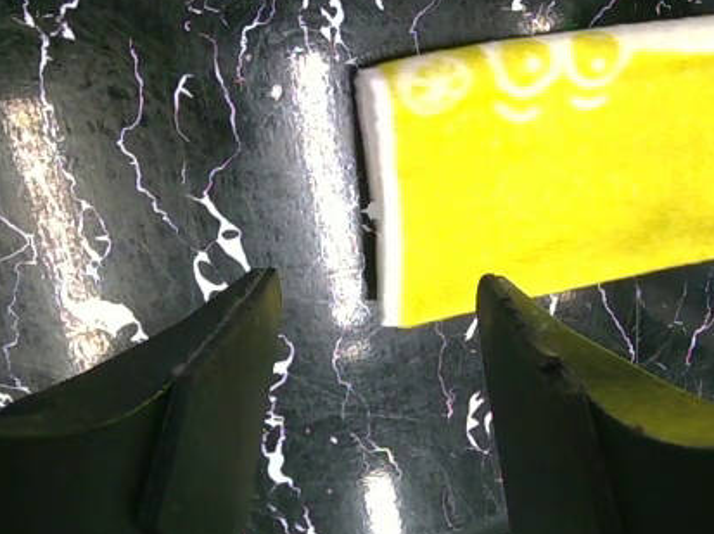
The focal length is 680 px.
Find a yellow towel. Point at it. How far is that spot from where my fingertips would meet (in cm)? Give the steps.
Where the fingertips would meet: at (377, 291), depth ~ 14.9 cm
Yellow towel: at (566, 161), depth ~ 32.7 cm
Forward = object depth - fingertip depth = 32.7 - 14.9 = 17.8 cm
Right of the fingertips ~ 8.9 cm
Down from the fingertips ~ -4.0 cm
Total distance = sqrt(forward**2 + right**2 + down**2) = sqrt(17.8**2 + 8.9**2 + (-4.0)**2) = 20.3 cm
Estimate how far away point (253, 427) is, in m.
0.125
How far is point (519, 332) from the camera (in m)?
0.108
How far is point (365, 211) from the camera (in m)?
0.314
